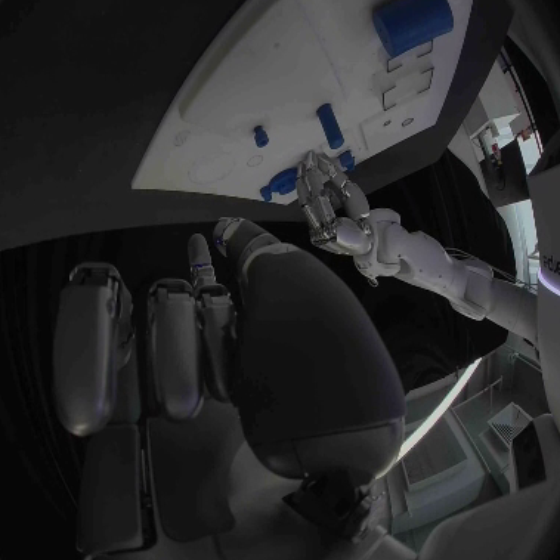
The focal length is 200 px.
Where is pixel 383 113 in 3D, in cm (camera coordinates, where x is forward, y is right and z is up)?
(22.8, 15.4, 18.5)

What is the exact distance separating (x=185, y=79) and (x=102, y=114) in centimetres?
6.9

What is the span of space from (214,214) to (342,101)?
29.4 cm

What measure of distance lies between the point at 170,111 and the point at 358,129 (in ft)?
0.850

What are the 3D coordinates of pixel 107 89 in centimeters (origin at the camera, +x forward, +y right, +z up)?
(7.6, -11.3, 10.7)

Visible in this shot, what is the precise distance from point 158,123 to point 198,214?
0.221 m

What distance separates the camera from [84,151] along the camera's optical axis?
102mm

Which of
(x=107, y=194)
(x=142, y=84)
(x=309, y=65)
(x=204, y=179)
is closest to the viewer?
(x=142, y=84)

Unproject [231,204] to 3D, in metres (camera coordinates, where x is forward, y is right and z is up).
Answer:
(0.370, -0.094, 0.119)

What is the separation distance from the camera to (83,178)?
0.403 feet

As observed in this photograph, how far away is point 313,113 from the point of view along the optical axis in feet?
0.585

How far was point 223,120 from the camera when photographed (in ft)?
0.463

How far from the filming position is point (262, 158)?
0.252 metres

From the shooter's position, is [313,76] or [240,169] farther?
[240,169]

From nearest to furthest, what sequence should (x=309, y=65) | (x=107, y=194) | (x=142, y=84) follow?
(x=142, y=84) → (x=309, y=65) → (x=107, y=194)

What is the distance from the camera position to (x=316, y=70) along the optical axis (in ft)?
0.415

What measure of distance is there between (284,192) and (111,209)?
0.927 feet

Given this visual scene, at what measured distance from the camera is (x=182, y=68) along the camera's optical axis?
9.9 cm

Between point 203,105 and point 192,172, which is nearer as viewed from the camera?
point 203,105

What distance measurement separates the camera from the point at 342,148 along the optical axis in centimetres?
29.4

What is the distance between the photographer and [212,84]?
0.104m

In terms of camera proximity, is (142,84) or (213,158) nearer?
(142,84)

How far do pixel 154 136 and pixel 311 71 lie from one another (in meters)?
0.142
